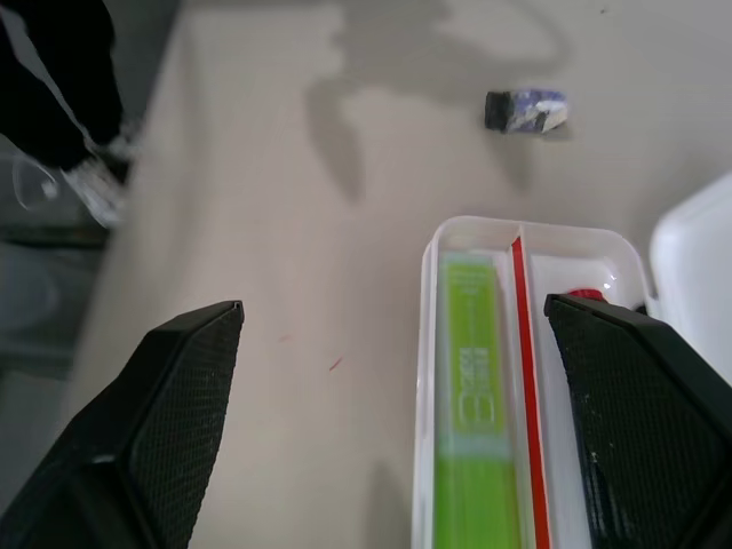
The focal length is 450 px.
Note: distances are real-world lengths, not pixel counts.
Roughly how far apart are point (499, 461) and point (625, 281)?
3.87 inches

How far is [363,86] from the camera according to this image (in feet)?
0.82

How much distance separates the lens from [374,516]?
156mm

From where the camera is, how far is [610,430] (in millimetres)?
77

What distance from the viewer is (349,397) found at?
17.5 centimetres

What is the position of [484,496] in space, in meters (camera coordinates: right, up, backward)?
(0.041, -0.074, -0.148)

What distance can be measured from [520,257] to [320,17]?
0.646ft

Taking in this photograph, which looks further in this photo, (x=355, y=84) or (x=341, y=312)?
(x=355, y=84)

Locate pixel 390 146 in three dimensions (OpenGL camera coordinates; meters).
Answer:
(0.015, 0.065, -0.231)

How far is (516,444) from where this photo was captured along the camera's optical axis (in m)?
0.16

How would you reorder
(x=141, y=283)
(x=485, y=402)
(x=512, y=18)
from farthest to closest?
(x=512, y=18) → (x=141, y=283) → (x=485, y=402)

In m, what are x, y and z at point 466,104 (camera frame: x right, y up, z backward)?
(0.057, 0.092, -0.246)

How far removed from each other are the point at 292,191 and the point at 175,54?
12.6cm

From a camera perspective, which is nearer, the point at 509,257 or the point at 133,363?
the point at 133,363

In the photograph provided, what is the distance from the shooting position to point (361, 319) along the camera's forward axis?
7.47 inches

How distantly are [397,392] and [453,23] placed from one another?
0.23 metres

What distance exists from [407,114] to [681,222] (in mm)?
137

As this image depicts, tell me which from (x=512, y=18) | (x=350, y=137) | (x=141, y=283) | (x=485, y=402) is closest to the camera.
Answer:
(x=485, y=402)

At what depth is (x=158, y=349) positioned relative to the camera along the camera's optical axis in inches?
2.73

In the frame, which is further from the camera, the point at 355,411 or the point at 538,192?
the point at 538,192

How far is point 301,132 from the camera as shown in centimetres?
23.5

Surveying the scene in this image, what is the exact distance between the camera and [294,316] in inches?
7.42

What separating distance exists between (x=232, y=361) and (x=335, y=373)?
89mm
